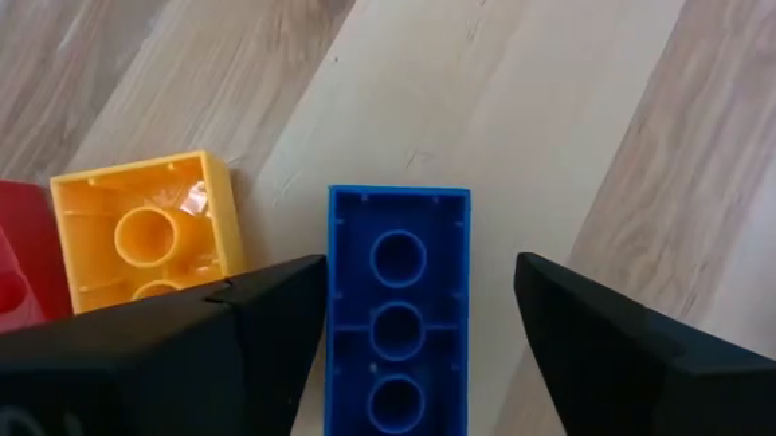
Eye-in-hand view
[request] If your eyes travel up the frame, which of the red block at (x=8, y=294) or the blue block at (x=399, y=227) is the final one they meet?
[reply] the blue block
[request] On a slide of this picture viewed from its reverse side, which way from the blue block at (x=399, y=227) is the red block at (x=8, y=294), left or right?
[reply] right
[request] After a left-right flip of the image, is the blue block at (x=399, y=227) to the left or right of the red block at (x=8, y=294)?
[reply] left
